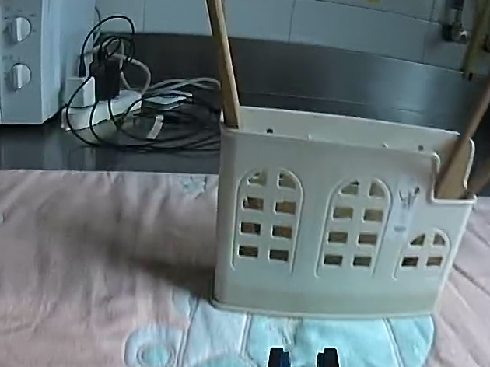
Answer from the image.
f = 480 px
[request] Based on the image, is the white utensil holder at 333,225 less than 8.1 centimeters across? Answer yes or no.
[reply] no
[request] Which direction must the white utensil holder at 333,225 be moved, horizontally, to be centred in the photograph?
[reply] left
